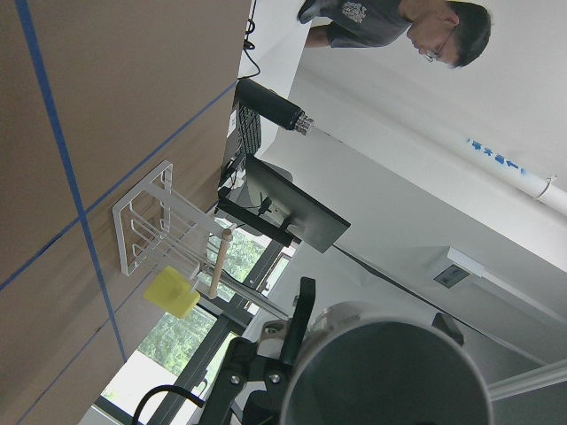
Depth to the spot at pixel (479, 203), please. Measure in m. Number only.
2.38
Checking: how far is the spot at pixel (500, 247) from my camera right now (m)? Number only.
2.37
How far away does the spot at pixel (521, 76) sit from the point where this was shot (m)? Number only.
2.36
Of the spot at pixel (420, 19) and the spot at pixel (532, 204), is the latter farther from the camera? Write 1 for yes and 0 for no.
1
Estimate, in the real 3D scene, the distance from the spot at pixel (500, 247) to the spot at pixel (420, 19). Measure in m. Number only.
1.48
